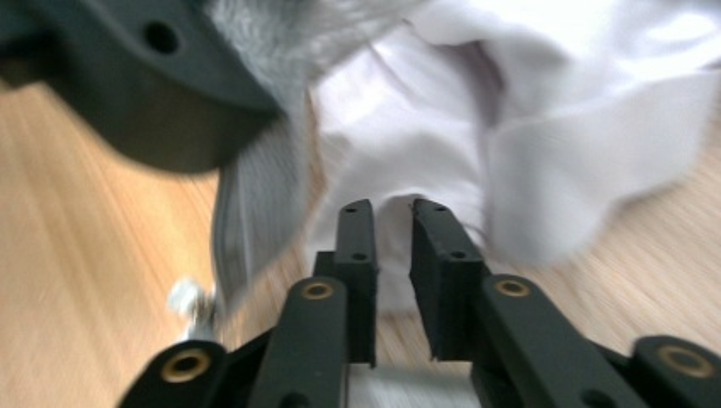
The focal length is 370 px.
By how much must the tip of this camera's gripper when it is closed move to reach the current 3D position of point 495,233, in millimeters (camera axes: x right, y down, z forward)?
(37, 3, 11)

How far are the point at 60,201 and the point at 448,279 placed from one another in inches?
6.71

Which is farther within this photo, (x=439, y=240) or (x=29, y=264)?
(x=29, y=264)

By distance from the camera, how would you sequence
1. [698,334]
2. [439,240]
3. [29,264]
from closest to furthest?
1. [439,240]
2. [698,334]
3. [29,264]

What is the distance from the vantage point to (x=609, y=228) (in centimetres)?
13.6

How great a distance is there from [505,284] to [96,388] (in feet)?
0.435

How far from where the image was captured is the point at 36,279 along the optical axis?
140 millimetres

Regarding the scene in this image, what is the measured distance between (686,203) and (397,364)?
124 mm

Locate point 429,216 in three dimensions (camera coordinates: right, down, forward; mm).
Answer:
(17, 3, 90)

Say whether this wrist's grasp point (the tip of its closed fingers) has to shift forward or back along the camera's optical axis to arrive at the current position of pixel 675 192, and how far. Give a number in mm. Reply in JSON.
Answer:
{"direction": "forward", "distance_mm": 28}

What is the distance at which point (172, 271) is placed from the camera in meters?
0.140

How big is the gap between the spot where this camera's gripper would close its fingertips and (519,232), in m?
0.042

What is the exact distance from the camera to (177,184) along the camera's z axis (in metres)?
0.160

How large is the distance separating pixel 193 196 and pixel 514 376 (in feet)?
0.467

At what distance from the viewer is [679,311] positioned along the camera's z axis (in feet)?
0.390

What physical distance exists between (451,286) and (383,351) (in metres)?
0.060

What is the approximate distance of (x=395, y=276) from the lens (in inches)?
4.30

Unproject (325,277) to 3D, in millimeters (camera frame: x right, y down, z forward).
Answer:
(-7, 14, 71)

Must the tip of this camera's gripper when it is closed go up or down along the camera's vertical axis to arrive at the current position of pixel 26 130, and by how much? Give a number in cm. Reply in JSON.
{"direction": "up", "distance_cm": 4.3}

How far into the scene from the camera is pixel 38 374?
123 millimetres

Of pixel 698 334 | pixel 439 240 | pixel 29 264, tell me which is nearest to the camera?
pixel 439 240

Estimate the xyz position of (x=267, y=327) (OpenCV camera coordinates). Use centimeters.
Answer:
(-3.0, 4.1, 12.2)

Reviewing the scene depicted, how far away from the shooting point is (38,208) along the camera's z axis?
15.7cm

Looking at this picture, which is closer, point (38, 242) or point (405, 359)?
point (405, 359)

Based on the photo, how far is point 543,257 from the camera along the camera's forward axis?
0.423 ft
